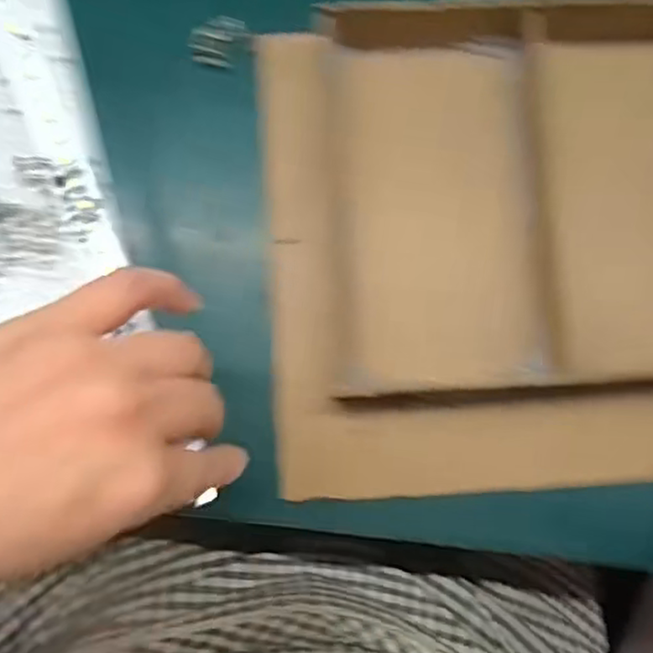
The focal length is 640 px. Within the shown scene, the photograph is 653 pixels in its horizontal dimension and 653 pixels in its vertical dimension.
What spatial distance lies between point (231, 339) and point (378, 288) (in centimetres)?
15.0

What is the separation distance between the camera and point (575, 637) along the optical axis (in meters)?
0.441

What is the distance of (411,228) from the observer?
34.2 centimetres

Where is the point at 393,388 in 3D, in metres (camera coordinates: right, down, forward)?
(0.035, 0.032, 0.335)

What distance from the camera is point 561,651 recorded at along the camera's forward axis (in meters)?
0.434

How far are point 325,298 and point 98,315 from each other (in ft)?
0.465

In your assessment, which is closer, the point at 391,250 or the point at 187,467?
the point at 187,467

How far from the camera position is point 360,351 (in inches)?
13.37

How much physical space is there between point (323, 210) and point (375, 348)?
8.1 cm

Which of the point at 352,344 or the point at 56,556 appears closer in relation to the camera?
the point at 56,556

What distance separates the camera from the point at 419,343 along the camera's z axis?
1.096ft

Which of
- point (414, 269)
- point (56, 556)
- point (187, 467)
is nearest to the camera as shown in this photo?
point (56, 556)

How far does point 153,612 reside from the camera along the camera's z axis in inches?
15.05

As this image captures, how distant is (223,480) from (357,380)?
9.9 cm

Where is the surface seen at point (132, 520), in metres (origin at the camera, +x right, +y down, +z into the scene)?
(-0.058, 0.058, 0.199)

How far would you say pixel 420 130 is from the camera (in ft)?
1.134

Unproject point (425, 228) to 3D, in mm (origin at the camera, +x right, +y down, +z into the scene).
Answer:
(53, -52, 340)

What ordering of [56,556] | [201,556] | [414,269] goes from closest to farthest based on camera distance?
1. [56,556]
2. [414,269]
3. [201,556]

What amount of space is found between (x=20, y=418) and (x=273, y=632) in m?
0.224

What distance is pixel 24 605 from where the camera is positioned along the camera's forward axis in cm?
42.2

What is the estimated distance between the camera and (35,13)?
38.4 centimetres

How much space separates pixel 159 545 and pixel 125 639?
0.217 feet

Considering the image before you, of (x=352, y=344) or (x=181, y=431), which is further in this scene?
(x=352, y=344)
